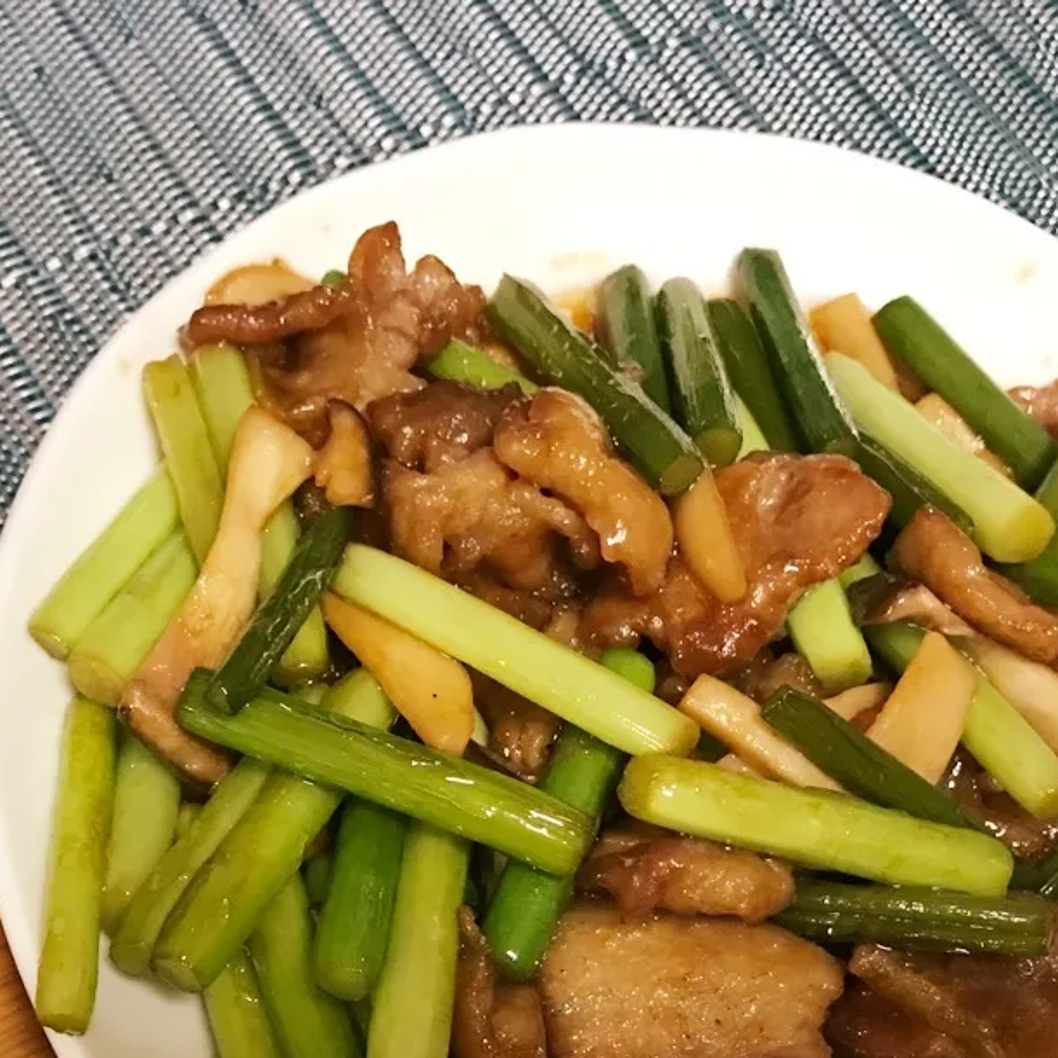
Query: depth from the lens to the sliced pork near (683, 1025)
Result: 30.4 centimeters
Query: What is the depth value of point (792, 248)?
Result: 36.5 centimeters
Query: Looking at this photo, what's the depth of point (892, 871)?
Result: 30.6 centimeters
